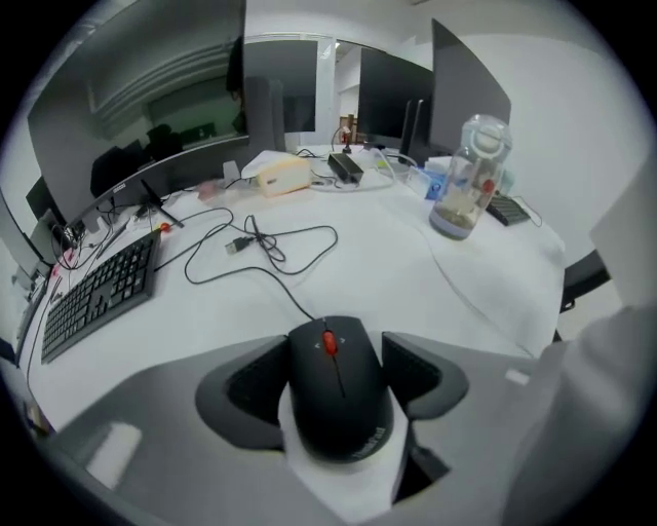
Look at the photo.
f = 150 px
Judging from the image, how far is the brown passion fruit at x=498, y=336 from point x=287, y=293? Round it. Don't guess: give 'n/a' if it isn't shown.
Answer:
n/a
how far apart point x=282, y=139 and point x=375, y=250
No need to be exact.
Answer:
397 millimeters.
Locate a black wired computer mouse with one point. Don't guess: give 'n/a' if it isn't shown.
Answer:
x=336, y=396
